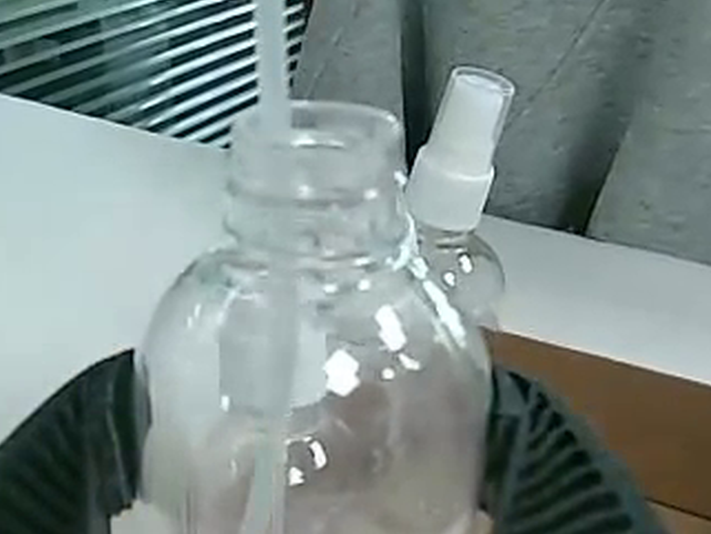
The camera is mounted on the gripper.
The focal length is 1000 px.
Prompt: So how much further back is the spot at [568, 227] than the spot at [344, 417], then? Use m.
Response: 0.433 metres

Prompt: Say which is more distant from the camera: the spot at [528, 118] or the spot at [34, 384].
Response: the spot at [528, 118]

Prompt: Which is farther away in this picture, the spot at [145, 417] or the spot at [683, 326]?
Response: the spot at [683, 326]

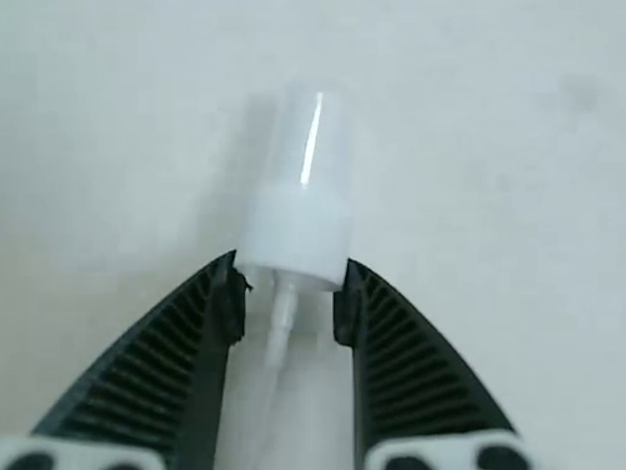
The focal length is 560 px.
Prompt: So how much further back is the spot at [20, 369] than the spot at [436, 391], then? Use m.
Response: 0.062 metres

